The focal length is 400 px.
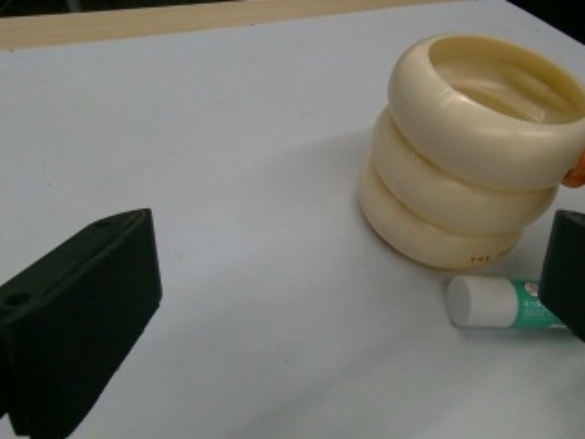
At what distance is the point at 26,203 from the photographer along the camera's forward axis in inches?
8.80

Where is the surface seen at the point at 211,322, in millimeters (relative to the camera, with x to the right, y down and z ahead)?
(-38, 49, 191)

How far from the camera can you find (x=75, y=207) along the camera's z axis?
0.738 feet

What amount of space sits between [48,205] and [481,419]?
0.802ft

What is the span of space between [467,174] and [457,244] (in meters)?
0.05

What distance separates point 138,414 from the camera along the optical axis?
0.537 ft

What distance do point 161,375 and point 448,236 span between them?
0.491 feet

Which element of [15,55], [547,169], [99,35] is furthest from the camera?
[99,35]

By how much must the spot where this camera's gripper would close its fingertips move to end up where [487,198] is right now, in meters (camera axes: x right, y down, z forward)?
(0.070, -0.012, 0.063)

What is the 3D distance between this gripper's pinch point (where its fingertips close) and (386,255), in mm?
124

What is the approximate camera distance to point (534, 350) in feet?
0.65

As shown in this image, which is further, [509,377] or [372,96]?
[372,96]

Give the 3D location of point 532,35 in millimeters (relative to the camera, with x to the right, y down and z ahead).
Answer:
(298, -228, 466)

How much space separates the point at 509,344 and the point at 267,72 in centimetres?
26.9

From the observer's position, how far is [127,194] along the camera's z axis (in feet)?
0.77

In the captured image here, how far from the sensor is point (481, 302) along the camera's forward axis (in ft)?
0.61

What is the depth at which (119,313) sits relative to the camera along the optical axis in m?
0.08

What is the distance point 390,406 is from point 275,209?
0.12m

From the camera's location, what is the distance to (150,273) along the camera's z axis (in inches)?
3.50

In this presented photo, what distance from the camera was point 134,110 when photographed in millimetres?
283

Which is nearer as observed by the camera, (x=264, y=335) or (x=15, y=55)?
(x=264, y=335)

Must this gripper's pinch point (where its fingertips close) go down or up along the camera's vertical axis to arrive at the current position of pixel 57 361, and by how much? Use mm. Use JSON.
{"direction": "down", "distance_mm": 20}

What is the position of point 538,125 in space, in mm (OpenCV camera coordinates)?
(102, -39, 156)

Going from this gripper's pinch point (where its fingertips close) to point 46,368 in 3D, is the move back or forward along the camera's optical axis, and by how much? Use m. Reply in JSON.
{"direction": "back", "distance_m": 0.050}

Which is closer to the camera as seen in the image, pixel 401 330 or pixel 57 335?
pixel 57 335

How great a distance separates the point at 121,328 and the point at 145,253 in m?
0.02

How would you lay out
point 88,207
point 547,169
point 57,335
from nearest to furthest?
point 57,335
point 547,169
point 88,207
